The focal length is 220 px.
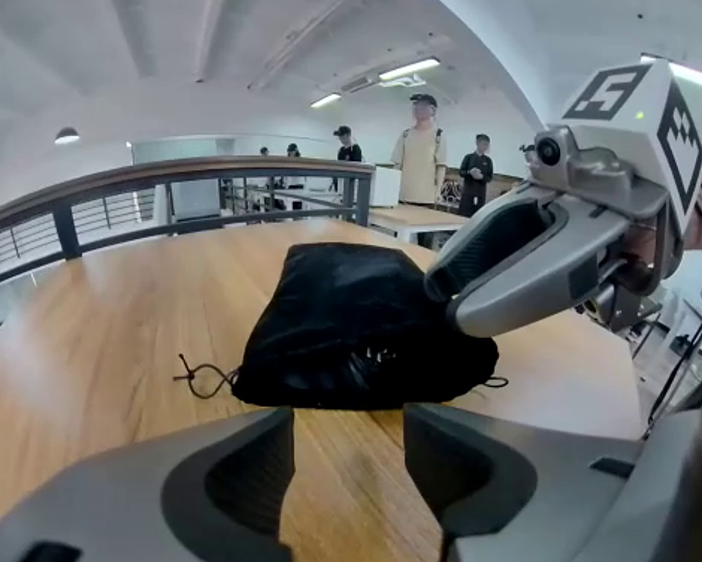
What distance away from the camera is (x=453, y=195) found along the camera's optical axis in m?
3.762

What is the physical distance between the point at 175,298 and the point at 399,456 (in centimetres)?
36.1

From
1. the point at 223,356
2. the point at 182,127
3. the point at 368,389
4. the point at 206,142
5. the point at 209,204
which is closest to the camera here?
the point at 368,389

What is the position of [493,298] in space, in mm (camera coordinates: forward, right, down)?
(100, 69, 8)

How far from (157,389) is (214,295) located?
0.177 m

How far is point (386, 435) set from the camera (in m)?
0.149

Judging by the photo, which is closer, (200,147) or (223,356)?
(223,356)

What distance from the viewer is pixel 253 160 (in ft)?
2.523

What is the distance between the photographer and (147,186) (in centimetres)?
59.5

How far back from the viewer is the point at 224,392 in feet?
0.554

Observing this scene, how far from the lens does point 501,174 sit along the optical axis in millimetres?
3414

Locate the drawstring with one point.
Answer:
(209, 377)

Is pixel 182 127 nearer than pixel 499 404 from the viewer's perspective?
No

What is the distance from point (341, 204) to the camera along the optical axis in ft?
4.321

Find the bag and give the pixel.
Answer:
(359, 329)

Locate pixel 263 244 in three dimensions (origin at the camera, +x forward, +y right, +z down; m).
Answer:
(0.556, -0.223, -0.096)

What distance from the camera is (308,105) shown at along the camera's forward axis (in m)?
5.019

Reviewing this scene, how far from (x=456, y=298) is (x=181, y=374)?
0.243m

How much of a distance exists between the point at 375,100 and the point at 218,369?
656.4cm
